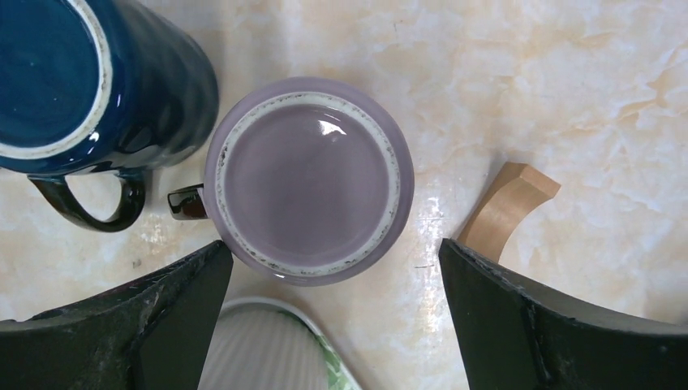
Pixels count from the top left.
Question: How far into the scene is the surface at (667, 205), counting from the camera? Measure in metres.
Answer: Depth: 0.223 metres.

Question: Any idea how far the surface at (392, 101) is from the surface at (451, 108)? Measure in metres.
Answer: Looks like 0.037 metres.

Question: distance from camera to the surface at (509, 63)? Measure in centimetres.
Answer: Looks like 21.0 centimetres.

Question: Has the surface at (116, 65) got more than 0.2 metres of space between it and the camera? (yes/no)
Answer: No.

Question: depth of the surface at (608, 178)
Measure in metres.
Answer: Around 0.220 metres.

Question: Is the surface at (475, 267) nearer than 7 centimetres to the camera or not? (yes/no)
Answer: No.

